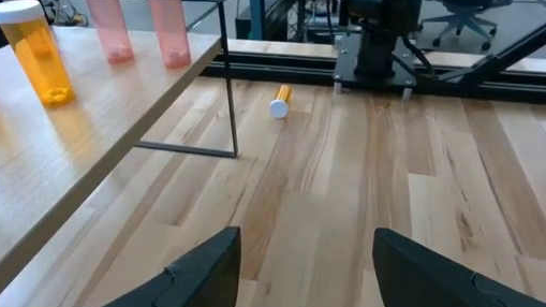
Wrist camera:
Looking through the camera, the pink medicine bottle @ (176, 52) is about 274 mm away.
In camera coordinates, the white round cap @ (278, 105) has a depth of 487 mm.
Relative to the gripper, the pink medicine bottle @ (176, 52) is on the left.
To line the gripper up with the white round cap @ (278, 105), it needs to move 17 mm to the left.
